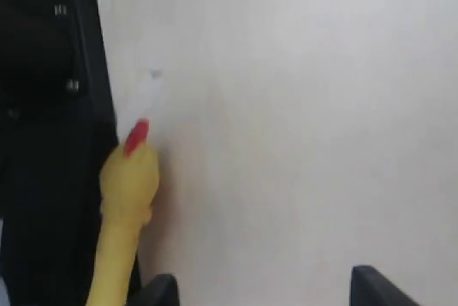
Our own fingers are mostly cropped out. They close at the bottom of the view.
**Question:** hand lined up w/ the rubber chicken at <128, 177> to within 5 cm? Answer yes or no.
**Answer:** no

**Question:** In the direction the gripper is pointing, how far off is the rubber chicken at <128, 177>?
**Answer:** 15 cm

